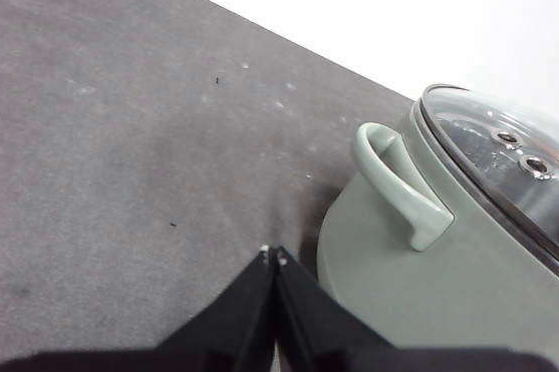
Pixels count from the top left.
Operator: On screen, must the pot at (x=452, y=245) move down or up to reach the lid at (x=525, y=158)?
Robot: Up.
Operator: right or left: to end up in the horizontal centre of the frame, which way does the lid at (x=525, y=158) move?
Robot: Left.
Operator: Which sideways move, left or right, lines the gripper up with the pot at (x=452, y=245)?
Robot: Right.
